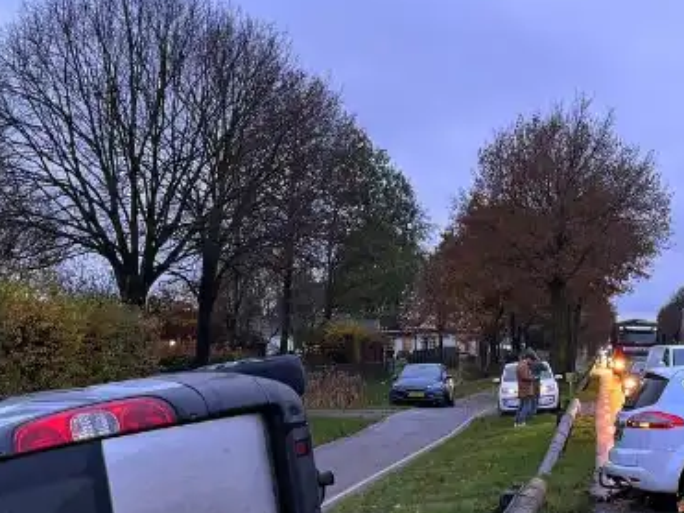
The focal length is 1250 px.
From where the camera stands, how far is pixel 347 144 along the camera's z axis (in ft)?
137

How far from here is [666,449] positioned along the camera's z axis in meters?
12.6

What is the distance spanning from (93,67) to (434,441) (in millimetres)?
17007

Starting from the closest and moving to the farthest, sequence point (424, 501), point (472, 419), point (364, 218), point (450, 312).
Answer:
point (424, 501)
point (472, 419)
point (364, 218)
point (450, 312)

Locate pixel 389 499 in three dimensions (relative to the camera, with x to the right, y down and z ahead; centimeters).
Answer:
(62, 309, 1579)

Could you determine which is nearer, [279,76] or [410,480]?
[410,480]

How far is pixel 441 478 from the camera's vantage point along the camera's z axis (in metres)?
17.9

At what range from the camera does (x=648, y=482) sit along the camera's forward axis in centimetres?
1267

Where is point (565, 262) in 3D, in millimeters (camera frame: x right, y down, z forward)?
(8482, 242, 46975)

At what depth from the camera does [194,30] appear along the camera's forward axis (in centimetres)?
3879

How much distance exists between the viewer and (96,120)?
126 feet

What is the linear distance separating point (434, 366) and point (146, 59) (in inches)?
613

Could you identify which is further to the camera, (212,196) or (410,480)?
(212,196)

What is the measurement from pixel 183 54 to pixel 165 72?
80 centimetres

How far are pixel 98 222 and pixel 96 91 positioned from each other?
12.5ft

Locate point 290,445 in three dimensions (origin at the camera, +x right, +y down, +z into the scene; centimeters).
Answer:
(-19, 72, 477)

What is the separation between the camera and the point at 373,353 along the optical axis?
3089 inches

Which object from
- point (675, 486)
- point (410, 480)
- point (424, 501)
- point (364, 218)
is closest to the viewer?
point (675, 486)

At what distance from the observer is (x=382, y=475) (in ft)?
65.2

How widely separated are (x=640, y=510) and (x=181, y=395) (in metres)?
9.53

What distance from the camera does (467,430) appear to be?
29.9 metres

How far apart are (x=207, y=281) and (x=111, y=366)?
17.9 metres
